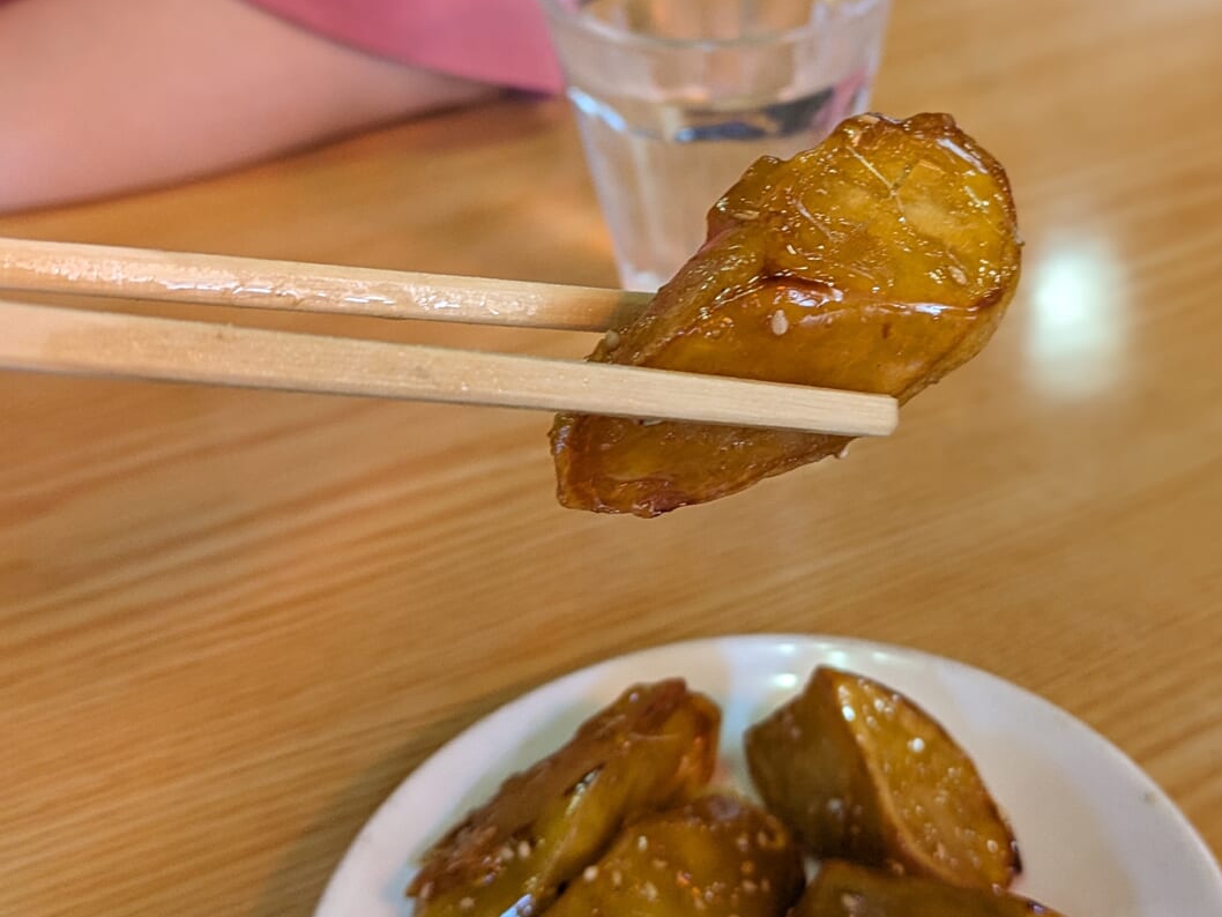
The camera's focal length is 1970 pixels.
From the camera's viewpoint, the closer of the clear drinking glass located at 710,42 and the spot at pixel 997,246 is the spot at pixel 997,246.
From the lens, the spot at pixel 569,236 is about 391 millimetres away.
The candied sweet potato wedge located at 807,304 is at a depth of 247 millimetres.
